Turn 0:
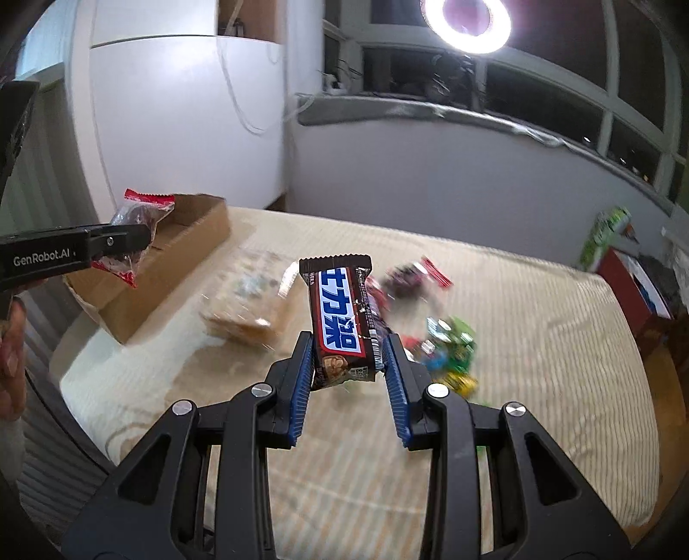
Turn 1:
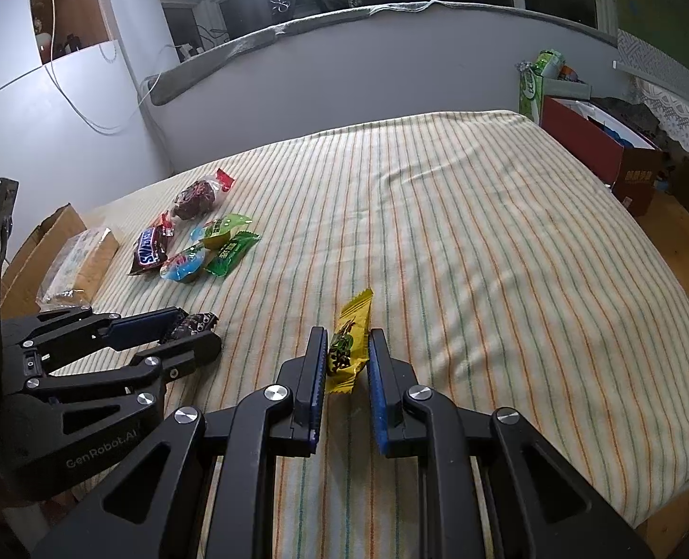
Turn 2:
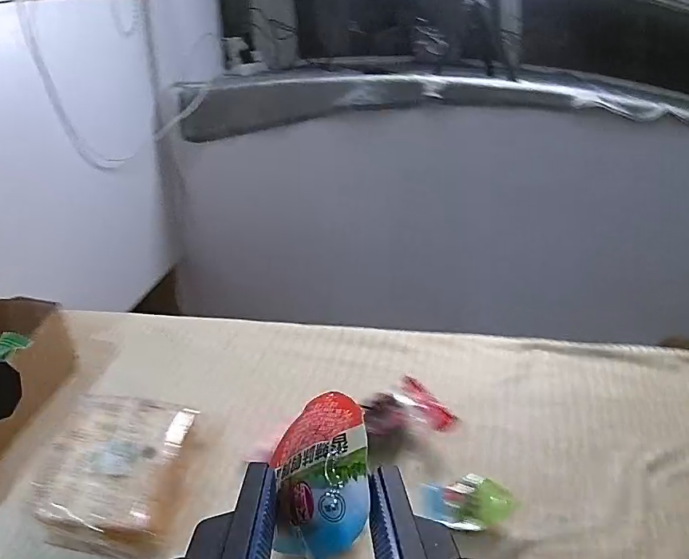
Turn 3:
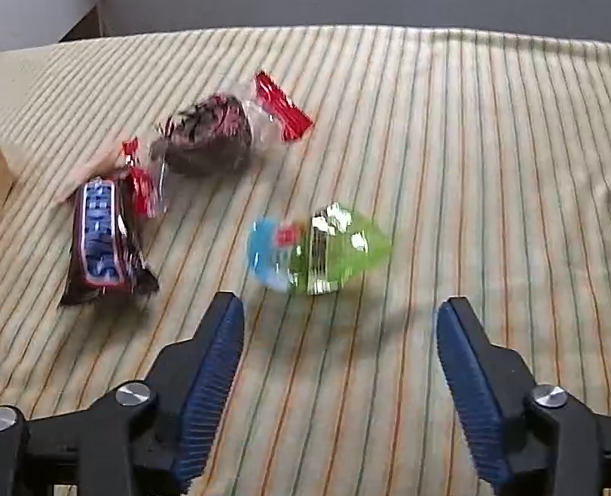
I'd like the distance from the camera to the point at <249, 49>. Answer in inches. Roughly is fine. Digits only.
11

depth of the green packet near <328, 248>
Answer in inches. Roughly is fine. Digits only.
6

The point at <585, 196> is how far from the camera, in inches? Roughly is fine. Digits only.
7

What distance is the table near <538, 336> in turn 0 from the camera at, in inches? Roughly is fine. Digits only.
9

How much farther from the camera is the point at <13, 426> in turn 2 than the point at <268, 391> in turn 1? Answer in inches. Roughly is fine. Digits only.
9

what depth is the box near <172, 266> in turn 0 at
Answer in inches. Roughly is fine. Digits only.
11

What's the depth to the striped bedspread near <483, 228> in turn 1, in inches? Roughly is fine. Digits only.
7

